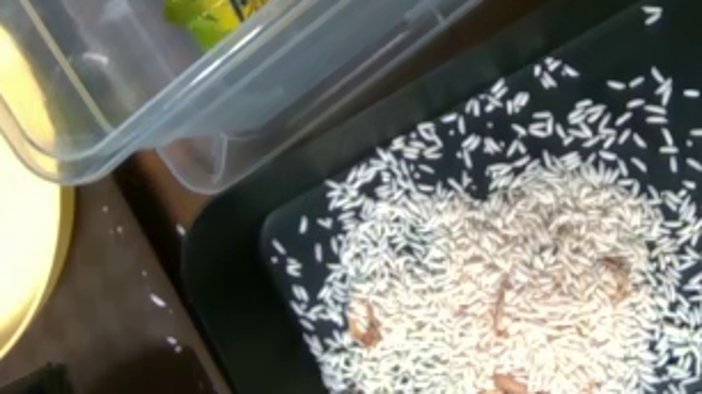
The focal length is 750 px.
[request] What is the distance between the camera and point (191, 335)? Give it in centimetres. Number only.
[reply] 31.7
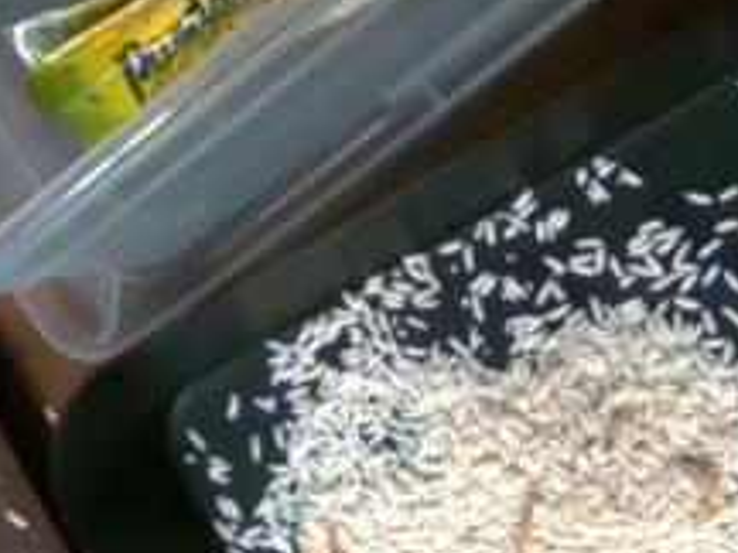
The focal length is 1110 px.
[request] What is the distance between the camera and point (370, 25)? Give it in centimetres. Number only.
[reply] 20.8
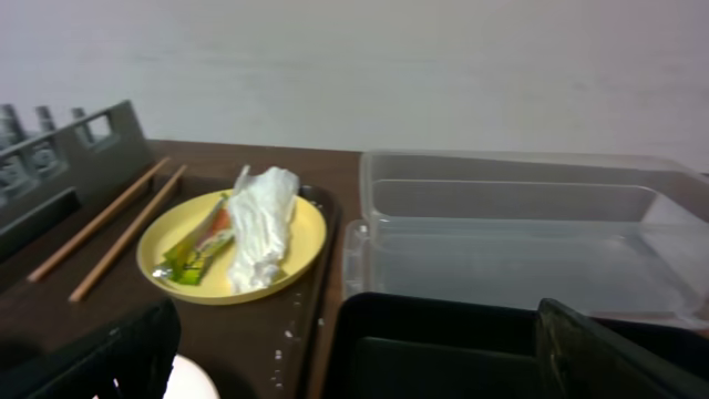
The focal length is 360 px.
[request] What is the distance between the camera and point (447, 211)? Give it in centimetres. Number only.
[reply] 40.1
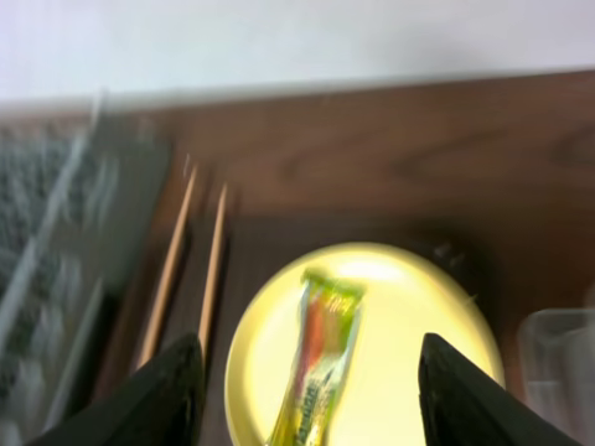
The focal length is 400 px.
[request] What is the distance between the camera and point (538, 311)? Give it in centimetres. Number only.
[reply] 27.6
